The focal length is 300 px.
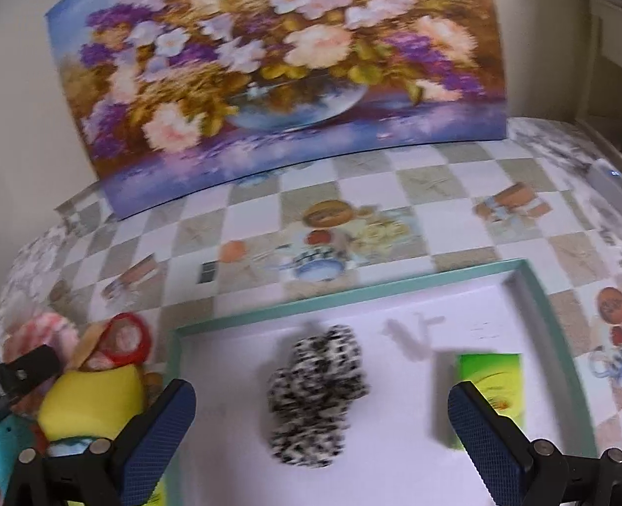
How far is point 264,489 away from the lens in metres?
0.161

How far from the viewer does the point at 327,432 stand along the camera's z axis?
0.157 meters

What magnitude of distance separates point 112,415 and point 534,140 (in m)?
0.593

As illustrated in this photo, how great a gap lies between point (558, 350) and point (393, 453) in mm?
143

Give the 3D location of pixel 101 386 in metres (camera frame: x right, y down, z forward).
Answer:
(-0.176, 0.103, 0.190)

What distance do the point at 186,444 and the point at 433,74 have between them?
46.5 cm

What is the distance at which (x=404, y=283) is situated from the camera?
21.3 centimetres

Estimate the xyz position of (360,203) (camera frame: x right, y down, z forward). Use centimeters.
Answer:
(5.1, -5.2, 31.2)

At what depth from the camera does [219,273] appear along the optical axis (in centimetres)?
29.5

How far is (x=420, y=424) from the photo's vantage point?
17.0cm

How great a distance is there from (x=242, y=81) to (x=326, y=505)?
0.421m

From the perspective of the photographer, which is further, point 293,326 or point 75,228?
point 75,228

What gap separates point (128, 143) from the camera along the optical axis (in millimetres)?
349

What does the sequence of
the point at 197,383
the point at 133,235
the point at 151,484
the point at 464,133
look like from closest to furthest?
the point at 151,484 → the point at 197,383 → the point at 464,133 → the point at 133,235

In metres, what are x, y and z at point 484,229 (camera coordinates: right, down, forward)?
(0.169, -0.027, 0.262)

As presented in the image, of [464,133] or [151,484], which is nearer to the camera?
[151,484]

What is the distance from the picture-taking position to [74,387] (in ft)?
0.595

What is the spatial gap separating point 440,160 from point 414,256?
0.155m

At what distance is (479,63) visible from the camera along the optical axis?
29.4 centimetres

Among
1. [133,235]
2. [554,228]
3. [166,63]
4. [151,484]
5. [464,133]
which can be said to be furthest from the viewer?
[133,235]

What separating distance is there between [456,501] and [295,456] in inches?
4.46

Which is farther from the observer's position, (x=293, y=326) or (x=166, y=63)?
(x=166, y=63)

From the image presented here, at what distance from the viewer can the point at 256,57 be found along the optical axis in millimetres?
304
